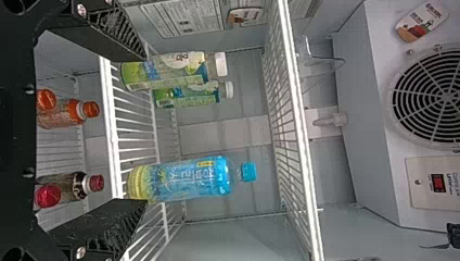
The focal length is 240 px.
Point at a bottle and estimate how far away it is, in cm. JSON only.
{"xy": [72, 111], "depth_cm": 52.7}
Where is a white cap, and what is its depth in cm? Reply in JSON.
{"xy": [229, 84], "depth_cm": 53.4}
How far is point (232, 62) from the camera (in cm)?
69.7
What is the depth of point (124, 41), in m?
0.155
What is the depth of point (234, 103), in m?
0.695
